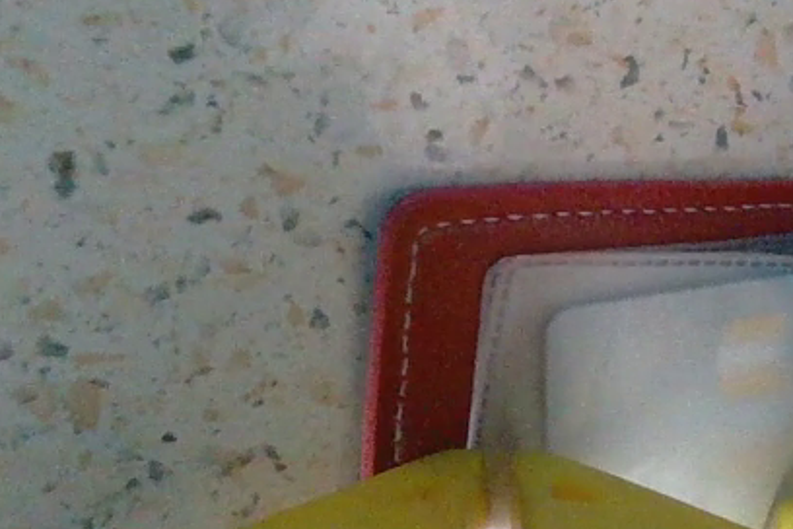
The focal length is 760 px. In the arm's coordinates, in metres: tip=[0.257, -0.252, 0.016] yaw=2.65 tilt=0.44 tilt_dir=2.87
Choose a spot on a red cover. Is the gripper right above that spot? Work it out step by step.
Red cover: pixel (444, 236)
Going straight down, the gripper lands at: (491, 482)
Gap right in the picture: about -0.004 m
Gap up in the picture: about 0.033 m
Picture right, in the arm's axes = (cos(yaw), sin(yaw)) = (cos(2.65), sin(2.65)) = (-0.882, 0.472)
Picture up, in the arm's axes = (-sin(yaw), cos(yaw)) = (-0.472, -0.882)
Move = gap right * picture right + gap up * picture up = -0.004 * (-0.882, 0.472) + 0.033 * (-0.472, -0.882) = (-0.012, -0.031) m
New position = tip + move = (0.257, -0.252) + (-0.012, -0.031) = (0.245, -0.283) m
Distance to move = sqrt((-0.012)^2 + (-0.031)^2) = 0.033 m
Lined up (within 0.02 m)? 0.033 >= 0.02, so no
